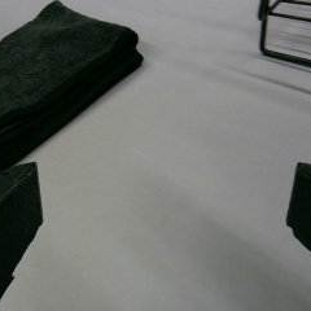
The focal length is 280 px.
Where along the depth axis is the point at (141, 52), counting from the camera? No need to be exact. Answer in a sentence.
The range from the camera to the point at (141, 52) is 257 mm.
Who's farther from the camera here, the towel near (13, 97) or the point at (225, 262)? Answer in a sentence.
Between the towel near (13, 97) and the point at (225, 262), the object deeper in the scene is the towel near (13, 97).
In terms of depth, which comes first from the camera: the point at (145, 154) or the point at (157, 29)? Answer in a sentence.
The nearer to the camera, of the point at (145, 154) and the point at (157, 29), is the point at (145, 154).
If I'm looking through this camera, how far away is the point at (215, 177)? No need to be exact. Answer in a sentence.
In this image, the depth of the point at (215, 177) is roughly 168 mm.
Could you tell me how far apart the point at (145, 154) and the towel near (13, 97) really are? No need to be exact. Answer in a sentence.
From the point at (145, 154) to the towel near (13, 97) it is 119 mm.
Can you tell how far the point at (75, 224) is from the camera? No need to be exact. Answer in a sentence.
Seen from the camera, the point at (75, 224) lies at a depth of 164 mm.
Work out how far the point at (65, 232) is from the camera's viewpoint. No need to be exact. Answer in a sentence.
In this image, the depth of the point at (65, 232) is roughly 162 mm.
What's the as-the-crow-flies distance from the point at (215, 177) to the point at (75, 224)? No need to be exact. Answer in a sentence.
The point at (75, 224) lies at a distance from the point at (215, 177) of about 87 mm.
